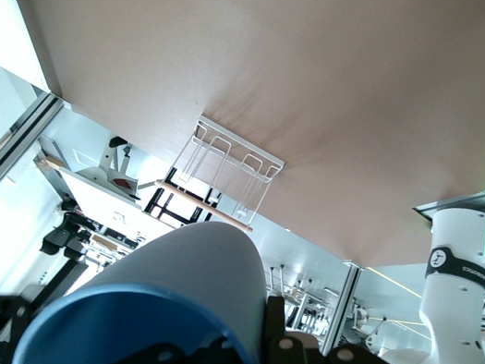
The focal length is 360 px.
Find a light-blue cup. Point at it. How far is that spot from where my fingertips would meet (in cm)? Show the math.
Where the fingertips would meet: pixel (267, 317), depth ≈ 16.4 cm
Light-blue cup: pixel (188, 289), depth ≈ 11.3 cm
Forward = object depth − fingertip depth = 11.3 − 16.4 = -5.1 cm
Right of the fingertips ≈ -2.1 cm
Down from the fingertips ≈ -2.7 cm
Distance = √(forward² + right² + down²) = √((-5.1)² + (-2.1)² + (-2.7)²) = 6.1 cm
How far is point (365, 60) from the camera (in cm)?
51.4
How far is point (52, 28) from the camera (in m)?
0.759
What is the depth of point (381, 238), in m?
1.067
